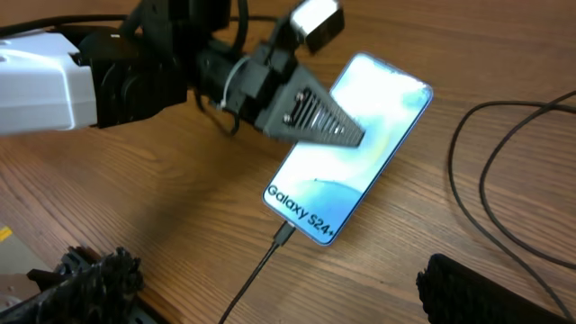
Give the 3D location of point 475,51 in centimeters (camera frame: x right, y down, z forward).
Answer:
(27.8, -15.9, 42.2)

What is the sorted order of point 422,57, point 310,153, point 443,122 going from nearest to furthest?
point 310,153
point 443,122
point 422,57

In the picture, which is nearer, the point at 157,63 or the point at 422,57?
the point at 157,63

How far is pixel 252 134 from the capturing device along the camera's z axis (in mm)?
486

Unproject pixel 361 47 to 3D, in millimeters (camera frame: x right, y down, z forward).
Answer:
(126, -187, 480)

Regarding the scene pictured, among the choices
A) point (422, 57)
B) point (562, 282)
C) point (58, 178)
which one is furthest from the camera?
point (58, 178)

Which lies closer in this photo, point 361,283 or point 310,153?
point 310,153

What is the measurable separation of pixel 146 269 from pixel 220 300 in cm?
14.1

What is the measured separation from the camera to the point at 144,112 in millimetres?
237

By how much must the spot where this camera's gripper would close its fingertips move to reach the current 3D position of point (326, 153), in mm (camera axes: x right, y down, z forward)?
(36, -41, 164)

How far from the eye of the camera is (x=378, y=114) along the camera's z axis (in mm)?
248

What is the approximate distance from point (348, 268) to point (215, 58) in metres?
0.301

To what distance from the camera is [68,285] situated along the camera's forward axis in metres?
0.069

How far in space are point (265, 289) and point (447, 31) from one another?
0.471m

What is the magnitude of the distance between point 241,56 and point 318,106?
0.083 m

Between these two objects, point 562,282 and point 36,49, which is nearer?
point 36,49

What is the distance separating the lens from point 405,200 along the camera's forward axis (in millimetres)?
388

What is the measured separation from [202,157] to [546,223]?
48.2 centimetres

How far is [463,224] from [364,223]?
119 mm

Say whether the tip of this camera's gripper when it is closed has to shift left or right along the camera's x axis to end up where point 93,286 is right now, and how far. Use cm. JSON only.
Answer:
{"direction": "left", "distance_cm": 4.8}

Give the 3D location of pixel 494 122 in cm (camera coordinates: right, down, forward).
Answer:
(27.9, -5.0, 38.5)

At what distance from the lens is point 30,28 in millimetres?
207

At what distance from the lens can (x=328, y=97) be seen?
0.241 metres

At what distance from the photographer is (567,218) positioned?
1.088 ft

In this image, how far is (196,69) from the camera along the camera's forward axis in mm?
262

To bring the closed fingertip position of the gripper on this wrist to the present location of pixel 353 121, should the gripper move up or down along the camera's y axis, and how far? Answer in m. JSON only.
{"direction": "up", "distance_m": 0.067}

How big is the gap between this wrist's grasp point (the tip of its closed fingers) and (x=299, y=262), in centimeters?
32.5
